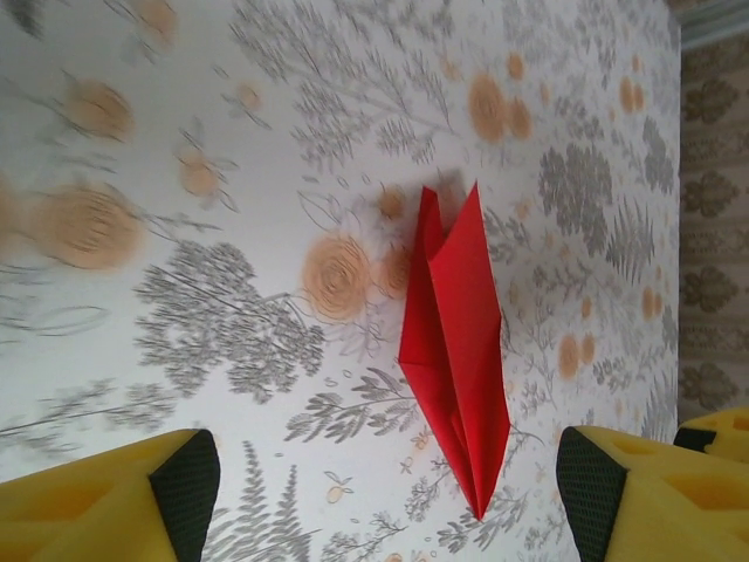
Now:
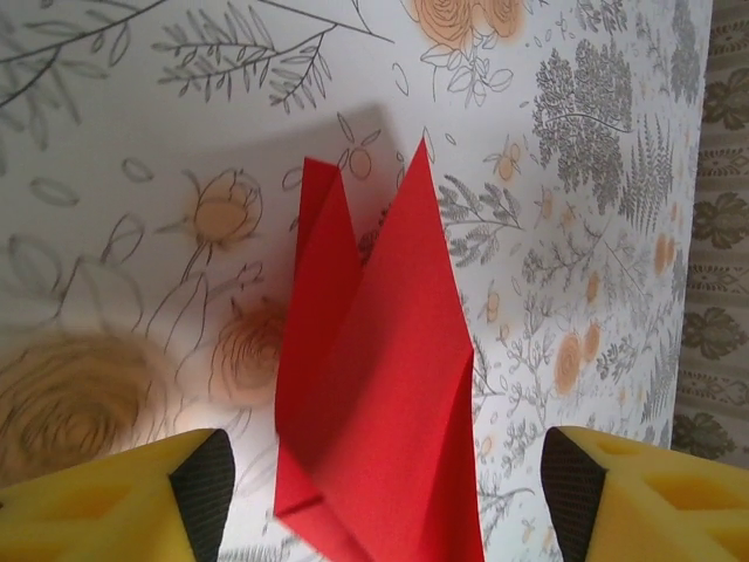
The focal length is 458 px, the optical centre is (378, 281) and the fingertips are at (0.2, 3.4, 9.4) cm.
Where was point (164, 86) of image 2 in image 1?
[378, 148]
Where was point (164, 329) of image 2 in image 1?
[367, 247]
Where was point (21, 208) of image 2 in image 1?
[333, 185]
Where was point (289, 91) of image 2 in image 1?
[419, 156]
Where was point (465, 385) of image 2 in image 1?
[495, 336]
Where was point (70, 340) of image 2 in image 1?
[340, 240]
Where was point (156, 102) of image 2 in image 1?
[375, 154]
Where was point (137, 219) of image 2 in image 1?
[363, 198]
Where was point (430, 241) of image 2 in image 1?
[477, 241]
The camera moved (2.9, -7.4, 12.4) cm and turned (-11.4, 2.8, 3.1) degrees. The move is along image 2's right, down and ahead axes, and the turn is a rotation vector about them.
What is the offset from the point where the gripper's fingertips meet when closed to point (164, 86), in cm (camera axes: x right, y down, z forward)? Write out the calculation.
In image 1: (378, 148)
Lens distortion: small
Corrected for the turn = (378, 148) rotated by (11.4, -2.8, -3.1) degrees = (344, 42)
Parallax in x = 344 - 164 = 180 px
Pixels from centre = 344 - 378 = -34 px
Depth = (focal length * move right - pixels from centre * move ahead) / parallax = (458 * 2.9 - (-34) * 12.4) / 180 = (1328.2 - (-421.6)) / 180 = 1749.8 / 180 = 9.7 cm
Right of the camera = (x - centre x) * depth / focal length = (164 - 378) * 9.7 / 458 = -4.5 cm
Down from the camera = (y - centre y) * depth / focal length = (86 - 281) * 9.7 / 458 = -4.1 cm
From the fingertips = (right, down, depth) - fingertips = (-4.5, -4.1, 9.7) - (0.2, 3.4, 9.4) = (-4.7, -7.5, 0.3) cm
Is that point where the fingertips would close? no
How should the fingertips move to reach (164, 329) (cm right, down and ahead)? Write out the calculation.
In image 1: (367, 247)
Lens distortion: small
Corrected for the turn = (367, 247) rotated by (11.4, -2.8, -3.1) degrees = (339, 154)
Parallax in x = 339 - 164 = 175 px
Pixels from centre = 339 - 378 = -39 px
Depth = (focal length * move right - pixels from centre * move ahead) / parallax = (458 * 2.9 - (-39) * 12.4) / 175 = (1328.2 - (-483.6)) / 175 = 1811.8 / 175 = 10.4 cm
Right of the camera = (x - centre x) * depth / focal length = (164 - 378) * 10.4 / 458 = -4.9 cm
Down from the camera = (y - centre y) * depth / focal length = (329 - 281) * 10.4 / 458 = 1.1 cm
From the fingertips = (right, down, depth) - fingertips = (-4.9, 1.1, 10.4) - (0.2, 3.4, 9.4) = (-5.1, -2.3, 1.0) cm
Is that point where the fingertips would close? no
